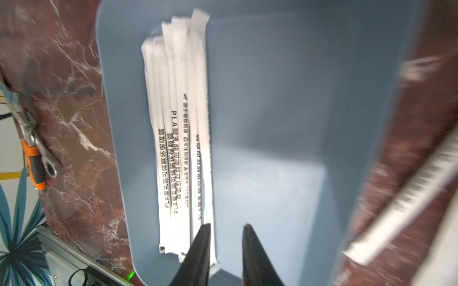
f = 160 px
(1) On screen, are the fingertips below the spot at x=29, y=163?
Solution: Yes.
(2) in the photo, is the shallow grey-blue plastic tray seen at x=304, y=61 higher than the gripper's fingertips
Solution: Yes.
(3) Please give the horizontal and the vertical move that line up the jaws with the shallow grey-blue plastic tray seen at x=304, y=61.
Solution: To aim the arm at the shallow grey-blue plastic tray seen at x=304, y=61, jog it 6 centimeters to the right and 8 centimeters up.
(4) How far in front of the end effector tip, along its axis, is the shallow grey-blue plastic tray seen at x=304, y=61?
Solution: For the fingertips to be even with the shallow grey-blue plastic tray seen at x=304, y=61, the arm must advance 6 centimeters.
